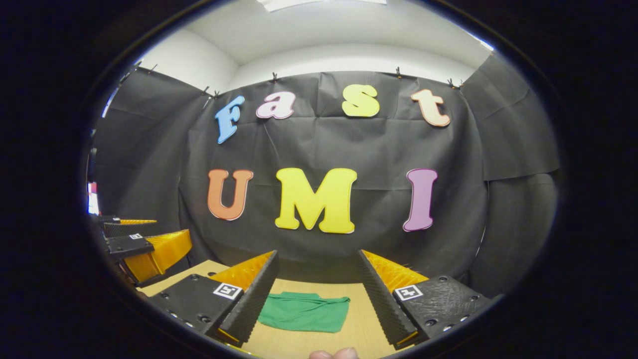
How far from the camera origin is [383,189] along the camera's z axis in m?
0.608

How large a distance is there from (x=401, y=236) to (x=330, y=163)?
0.451 meters

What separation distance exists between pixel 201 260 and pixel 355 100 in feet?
4.459

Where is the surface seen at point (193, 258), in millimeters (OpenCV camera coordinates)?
(-824, 485, 781)

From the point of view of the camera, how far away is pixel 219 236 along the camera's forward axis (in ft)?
2.432

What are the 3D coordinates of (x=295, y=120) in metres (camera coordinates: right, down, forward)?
(-0.100, -0.405, 0.708)

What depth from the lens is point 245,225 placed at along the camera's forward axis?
2.357 feet

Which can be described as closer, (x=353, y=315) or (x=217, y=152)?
(x=353, y=315)

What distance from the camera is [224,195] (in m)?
0.756

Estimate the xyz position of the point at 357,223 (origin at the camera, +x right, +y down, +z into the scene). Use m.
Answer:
(0.161, 0.124, 0.621)

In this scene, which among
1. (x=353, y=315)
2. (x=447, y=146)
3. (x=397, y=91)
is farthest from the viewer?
(x=397, y=91)

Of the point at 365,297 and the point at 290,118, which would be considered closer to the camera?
the point at 365,297

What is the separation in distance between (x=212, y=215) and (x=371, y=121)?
962mm

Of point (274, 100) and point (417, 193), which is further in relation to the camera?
point (274, 100)

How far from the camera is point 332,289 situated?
661mm

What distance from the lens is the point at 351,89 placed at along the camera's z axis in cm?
66.3

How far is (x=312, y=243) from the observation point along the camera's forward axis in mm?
651

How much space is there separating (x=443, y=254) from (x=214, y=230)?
1173 millimetres

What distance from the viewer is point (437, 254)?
55.2 centimetres

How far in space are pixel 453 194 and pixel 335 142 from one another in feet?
1.989

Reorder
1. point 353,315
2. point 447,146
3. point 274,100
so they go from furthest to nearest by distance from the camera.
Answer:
point 274,100
point 447,146
point 353,315

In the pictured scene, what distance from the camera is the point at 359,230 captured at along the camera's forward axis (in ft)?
2.026

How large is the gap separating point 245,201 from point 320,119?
1.844ft
